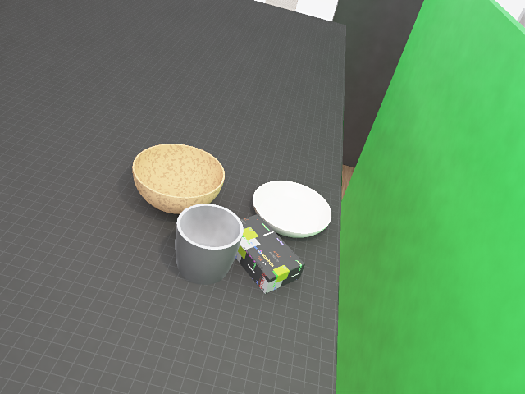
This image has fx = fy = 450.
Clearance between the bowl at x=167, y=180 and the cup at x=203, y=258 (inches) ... 1.0
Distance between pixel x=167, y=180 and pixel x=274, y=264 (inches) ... 9.4
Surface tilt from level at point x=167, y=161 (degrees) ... 64
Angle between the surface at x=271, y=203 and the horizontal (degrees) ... 0
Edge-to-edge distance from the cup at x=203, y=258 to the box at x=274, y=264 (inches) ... 0.3
